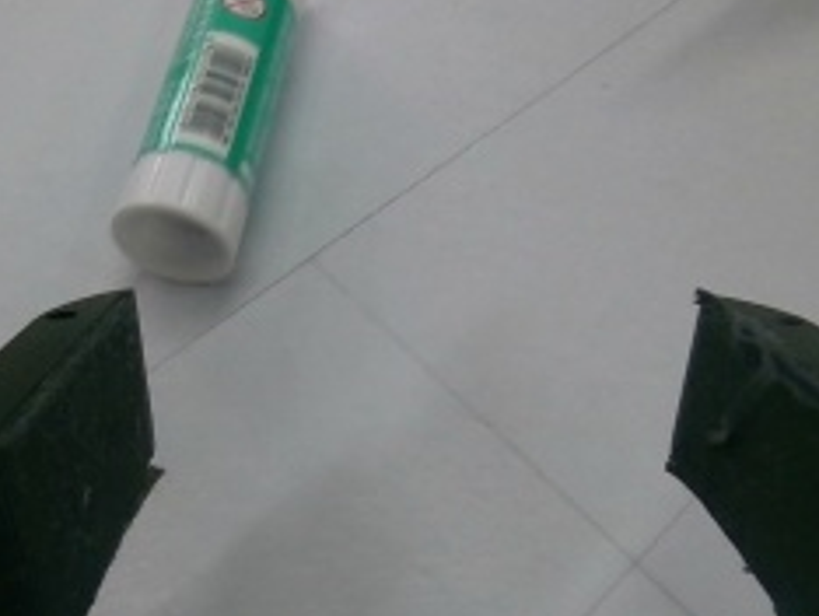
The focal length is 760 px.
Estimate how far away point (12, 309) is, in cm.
15.8
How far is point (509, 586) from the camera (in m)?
0.138
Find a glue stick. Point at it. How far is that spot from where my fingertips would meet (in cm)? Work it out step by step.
Where the fingertips would meet: at (397, 380), depth ~ 10.8 cm
Glue stick: at (187, 194), depth ~ 14.5 cm
Forward = object depth - fingertip depth = 14.5 - 10.8 = 3.7 cm
Right of the fingertips ~ -3.9 cm
Down from the fingertips ~ -3.7 cm
Straight-line distance = sqrt(forward**2 + right**2 + down**2) = sqrt(3.7**2 + (-3.9)**2 + (-3.7)**2) = 6.5 cm
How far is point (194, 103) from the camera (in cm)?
15.3
